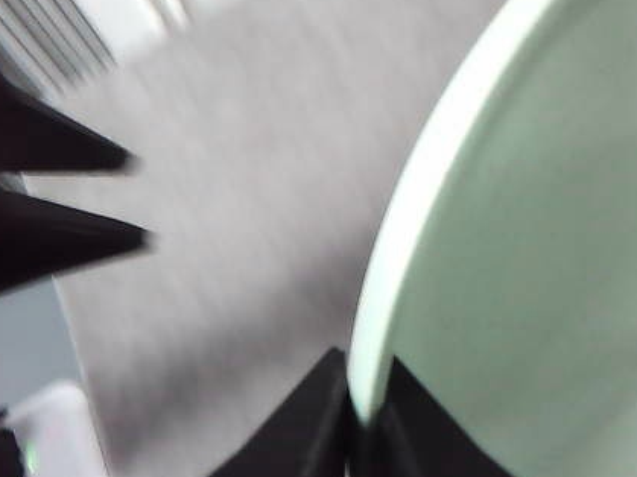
As the crow flies, the surface at (453,23) to the surface at (90,458) is 46.4 centimeters.
distance from the surface at (370,366) to the surface at (259,296) is roughly 42.9 centimeters
Along the camera's viewing axis, the surface at (259,296) is 52.1 centimeters out.
In camera coordinates, the surface at (423,459) has a depth of 8.4 centimeters.
